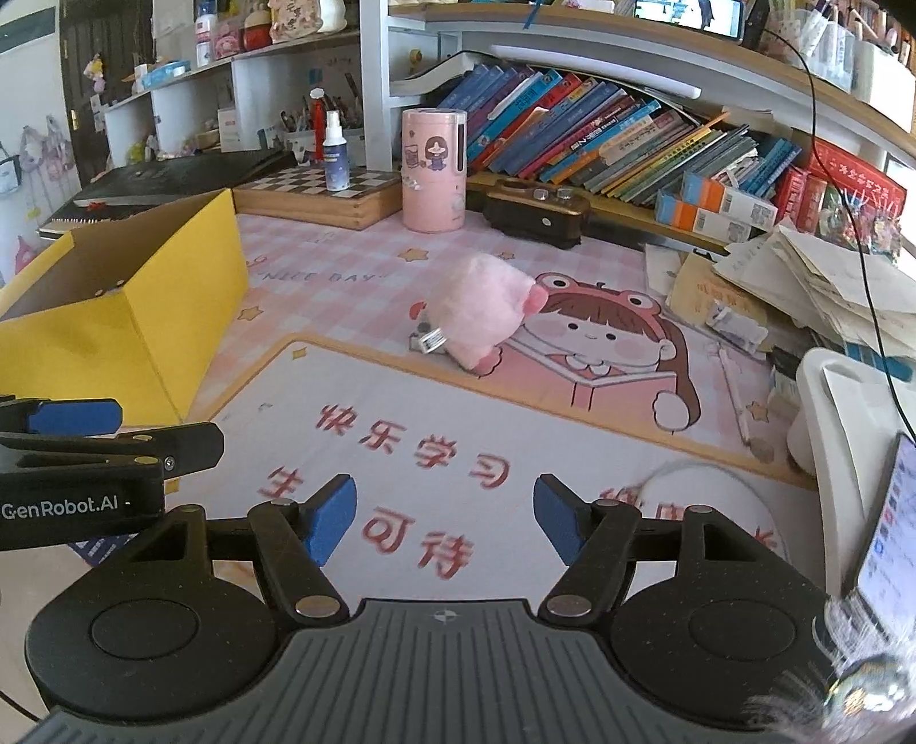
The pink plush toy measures 66 mm across.
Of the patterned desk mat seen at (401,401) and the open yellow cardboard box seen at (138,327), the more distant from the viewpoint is the patterned desk mat.
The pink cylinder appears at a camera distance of 486 mm.
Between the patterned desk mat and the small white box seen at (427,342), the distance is 47 mm.
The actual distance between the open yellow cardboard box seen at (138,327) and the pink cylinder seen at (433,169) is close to 393 mm.
